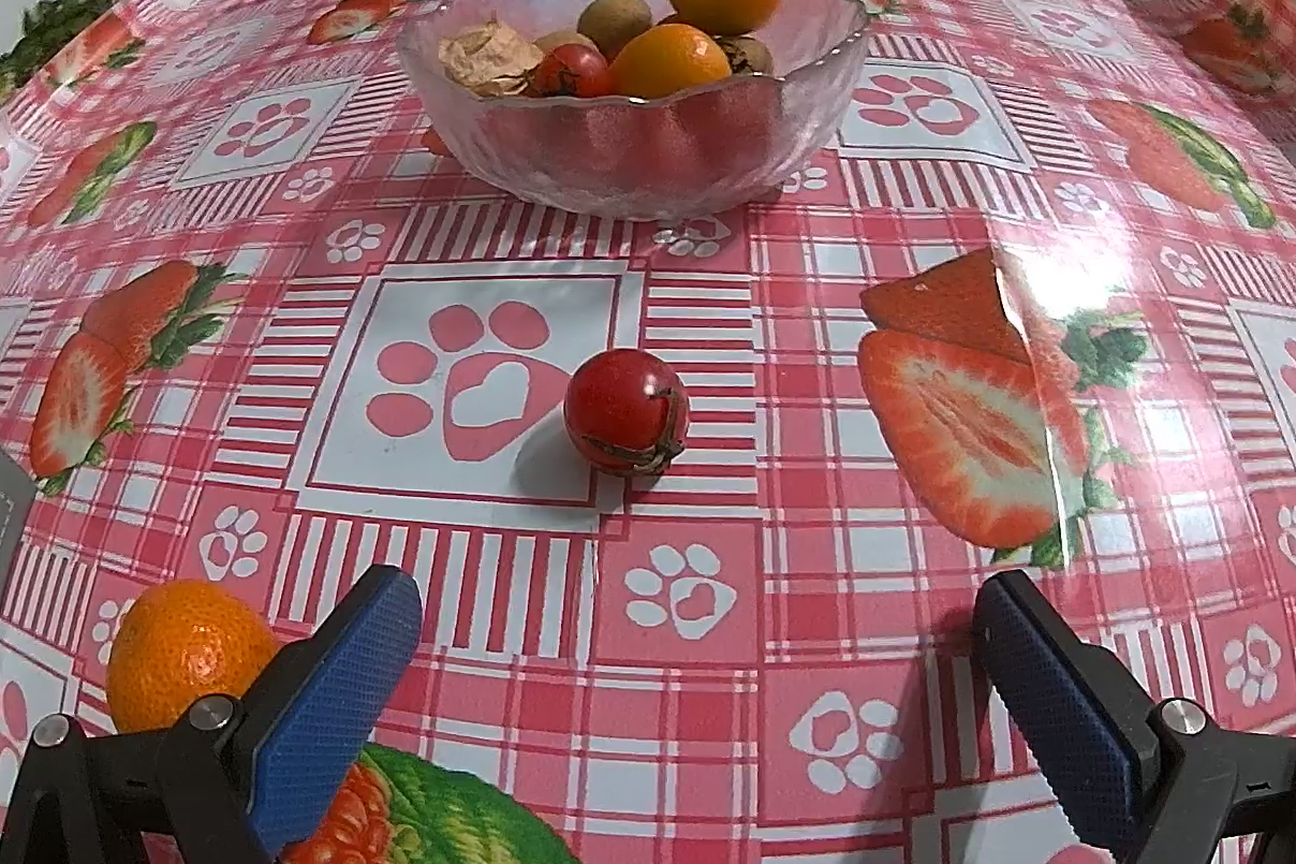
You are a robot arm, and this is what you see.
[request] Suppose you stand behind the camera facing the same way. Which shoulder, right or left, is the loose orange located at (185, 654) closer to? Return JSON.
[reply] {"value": "left"}
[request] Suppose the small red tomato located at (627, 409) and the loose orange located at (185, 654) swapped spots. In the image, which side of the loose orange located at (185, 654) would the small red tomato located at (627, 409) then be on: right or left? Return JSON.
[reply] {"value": "left"}
